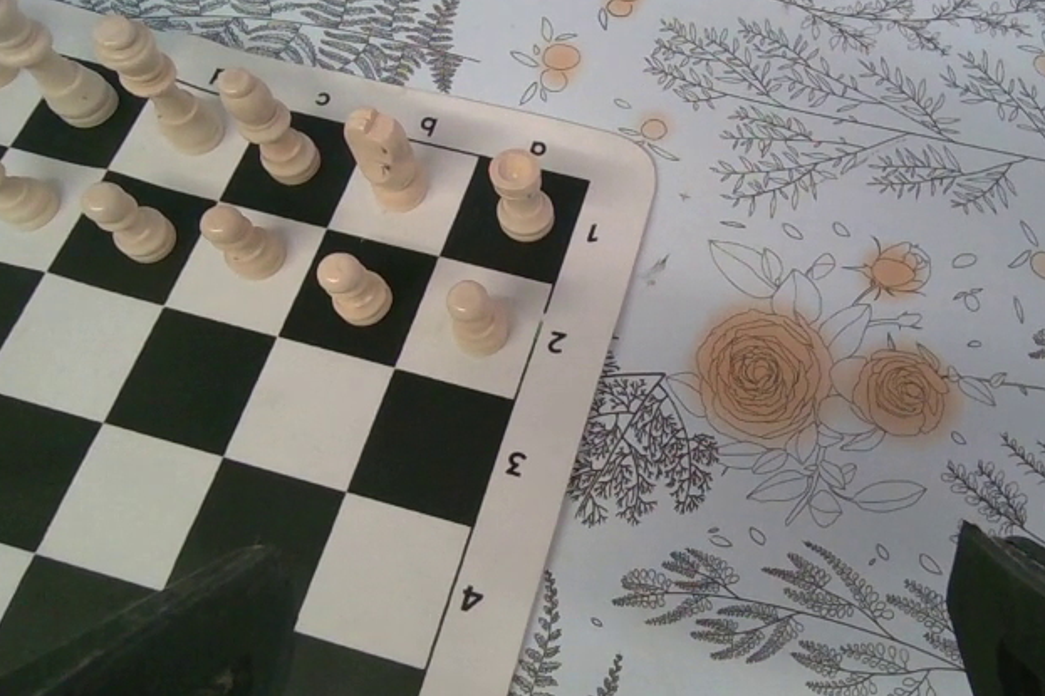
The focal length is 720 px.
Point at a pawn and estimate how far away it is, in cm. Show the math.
Pixel: (131, 222)
Edge pixels: (93, 184), (165, 255)
Size in pixels = sqrt((165 - 93)^2 + (255 - 184)^2) = 101 px
Actual size: about 2.8 cm
Distance from the camera = focal length * actual size / size in pixels = 720 * 2.8 / 101 = 20.0 cm
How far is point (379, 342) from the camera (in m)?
0.213
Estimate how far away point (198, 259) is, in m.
0.221
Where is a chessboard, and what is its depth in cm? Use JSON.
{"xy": [161, 420], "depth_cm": 20.4}
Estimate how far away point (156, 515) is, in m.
0.195
